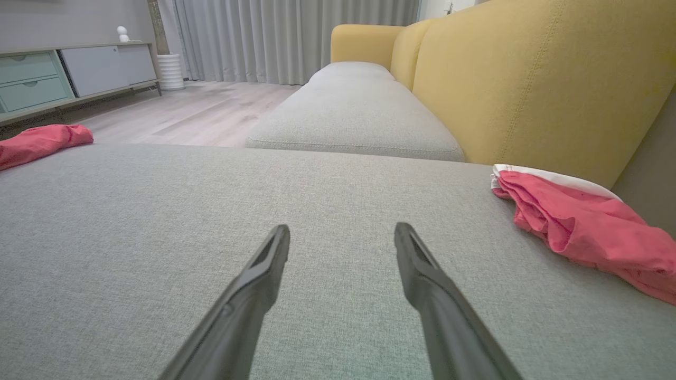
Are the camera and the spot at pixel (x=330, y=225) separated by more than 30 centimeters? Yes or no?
No.

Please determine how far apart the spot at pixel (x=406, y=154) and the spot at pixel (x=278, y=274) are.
Roughly 56.8 centimeters.

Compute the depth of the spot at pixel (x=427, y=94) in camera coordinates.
Roughly 112.4 centimeters.

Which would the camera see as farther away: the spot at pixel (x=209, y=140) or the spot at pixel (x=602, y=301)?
The spot at pixel (x=209, y=140).

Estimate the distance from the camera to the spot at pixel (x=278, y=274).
Roughly 9.1 centimeters.

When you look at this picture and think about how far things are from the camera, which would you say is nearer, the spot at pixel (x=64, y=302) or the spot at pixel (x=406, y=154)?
The spot at pixel (x=64, y=302).

